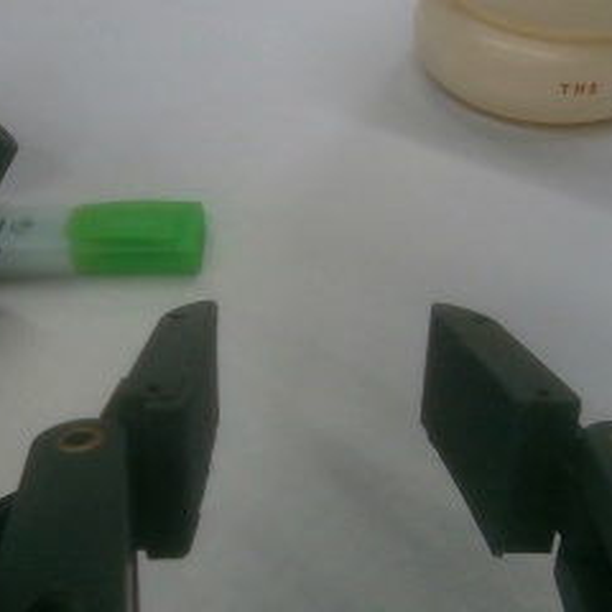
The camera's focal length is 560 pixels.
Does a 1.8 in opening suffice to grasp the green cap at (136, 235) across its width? yes
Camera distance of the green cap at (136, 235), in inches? about 6.7 in
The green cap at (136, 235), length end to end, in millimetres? about 42 mm
